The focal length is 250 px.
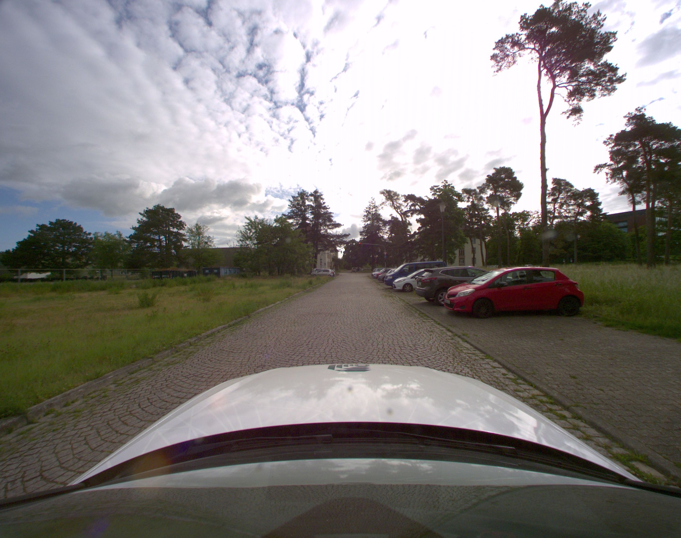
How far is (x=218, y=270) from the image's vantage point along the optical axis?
114 feet

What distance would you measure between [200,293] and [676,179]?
190 feet

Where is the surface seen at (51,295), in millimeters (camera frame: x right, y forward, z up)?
(-19972, 17335, -1867)

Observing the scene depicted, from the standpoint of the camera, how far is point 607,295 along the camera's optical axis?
8165 mm

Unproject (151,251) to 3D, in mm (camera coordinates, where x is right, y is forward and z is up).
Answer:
(-44463, 58396, 3640)

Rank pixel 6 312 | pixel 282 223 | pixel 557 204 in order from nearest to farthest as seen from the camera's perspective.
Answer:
1. pixel 6 312
2. pixel 282 223
3. pixel 557 204

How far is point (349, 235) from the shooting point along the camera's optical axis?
64091 mm

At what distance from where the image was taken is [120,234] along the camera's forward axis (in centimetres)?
6738

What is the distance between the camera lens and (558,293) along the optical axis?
756 cm

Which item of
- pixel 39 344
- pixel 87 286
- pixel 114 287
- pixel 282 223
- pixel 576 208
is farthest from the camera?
pixel 576 208

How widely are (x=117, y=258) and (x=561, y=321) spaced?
8711 cm

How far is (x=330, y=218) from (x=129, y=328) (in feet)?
198

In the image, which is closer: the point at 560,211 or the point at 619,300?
the point at 619,300

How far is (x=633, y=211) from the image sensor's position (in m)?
42.1

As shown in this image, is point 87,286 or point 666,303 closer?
point 666,303

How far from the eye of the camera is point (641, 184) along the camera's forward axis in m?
33.7

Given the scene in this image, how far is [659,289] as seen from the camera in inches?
253

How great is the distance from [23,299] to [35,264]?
7443cm

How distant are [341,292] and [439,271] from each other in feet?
23.6

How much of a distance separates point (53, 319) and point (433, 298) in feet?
46.4

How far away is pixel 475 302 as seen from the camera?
773 cm

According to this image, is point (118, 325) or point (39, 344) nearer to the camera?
point (39, 344)

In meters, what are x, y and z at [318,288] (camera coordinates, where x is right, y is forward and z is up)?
(-2.37, 22.10, -1.76)
